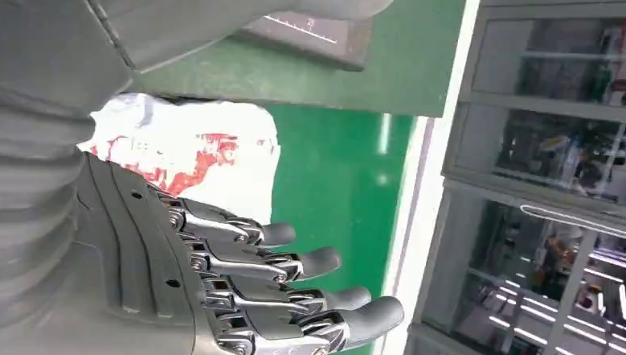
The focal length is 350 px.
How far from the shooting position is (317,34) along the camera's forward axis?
0.32m

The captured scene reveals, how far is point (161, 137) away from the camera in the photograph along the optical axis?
29.5 centimetres

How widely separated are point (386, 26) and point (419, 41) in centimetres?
9.6

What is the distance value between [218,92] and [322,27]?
0.11 meters

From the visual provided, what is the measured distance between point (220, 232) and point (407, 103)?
457 millimetres

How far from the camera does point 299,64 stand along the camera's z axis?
1.160ft

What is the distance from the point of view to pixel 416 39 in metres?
0.51

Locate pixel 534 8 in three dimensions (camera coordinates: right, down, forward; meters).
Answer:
(1.289, -0.981, 1.983)

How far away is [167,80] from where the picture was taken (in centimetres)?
26.3

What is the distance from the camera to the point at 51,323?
6.9 cm

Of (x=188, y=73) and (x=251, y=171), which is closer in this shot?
(x=188, y=73)

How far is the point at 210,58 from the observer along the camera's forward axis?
283 millimetres

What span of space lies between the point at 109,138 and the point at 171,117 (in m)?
0.05

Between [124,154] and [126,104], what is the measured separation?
4.1 centimetres

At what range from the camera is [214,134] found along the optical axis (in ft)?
1.09

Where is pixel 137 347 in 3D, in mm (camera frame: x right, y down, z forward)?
(-38, 37, 76)

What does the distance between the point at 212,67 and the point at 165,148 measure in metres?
0.08

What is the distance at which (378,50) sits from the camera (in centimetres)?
44.4

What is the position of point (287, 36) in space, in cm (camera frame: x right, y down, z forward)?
(-2.1, -11.6, 29.0)
